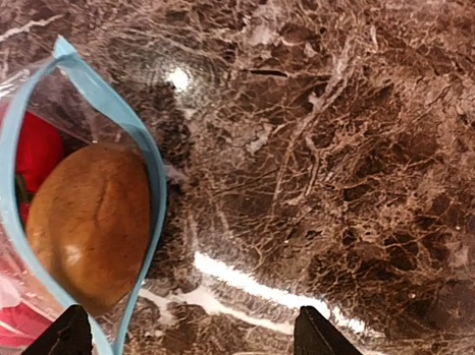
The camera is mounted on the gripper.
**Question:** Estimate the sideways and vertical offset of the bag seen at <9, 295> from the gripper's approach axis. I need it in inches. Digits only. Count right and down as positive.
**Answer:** [-3.5, 1.5]

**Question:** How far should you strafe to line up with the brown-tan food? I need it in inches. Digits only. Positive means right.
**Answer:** -1.5

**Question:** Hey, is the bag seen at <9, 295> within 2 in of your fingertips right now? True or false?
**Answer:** False.

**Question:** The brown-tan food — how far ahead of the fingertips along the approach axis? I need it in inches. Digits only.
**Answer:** 1.5

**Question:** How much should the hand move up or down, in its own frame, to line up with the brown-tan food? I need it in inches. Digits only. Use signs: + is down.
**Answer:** -0.3

